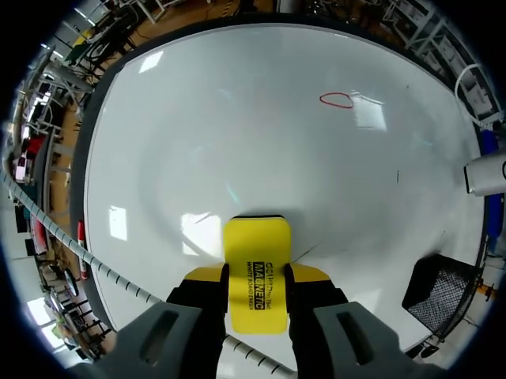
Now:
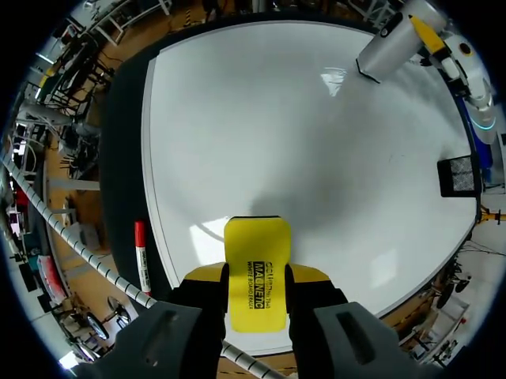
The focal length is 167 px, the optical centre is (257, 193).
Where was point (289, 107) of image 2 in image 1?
[169, 157]
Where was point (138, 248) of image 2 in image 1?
[79, 240]
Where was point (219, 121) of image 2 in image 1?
[119, 162]
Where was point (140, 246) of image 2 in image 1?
[80, 239]
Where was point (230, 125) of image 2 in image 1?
[124, 169]
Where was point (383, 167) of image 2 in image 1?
hidden
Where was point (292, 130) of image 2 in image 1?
[162, 187]
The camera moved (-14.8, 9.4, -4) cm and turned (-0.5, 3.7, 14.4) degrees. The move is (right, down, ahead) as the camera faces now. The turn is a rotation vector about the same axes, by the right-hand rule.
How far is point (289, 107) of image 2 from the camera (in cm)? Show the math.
Same point in image 1: (169, 157)
Lens distortion: too large to triangulate
Depth ≈ 18.7 cm
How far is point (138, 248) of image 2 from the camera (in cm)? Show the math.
Same point in image 1: (79, 240)
Lens distortion: too large to triangulate
Depth ≈ 18.6 cm
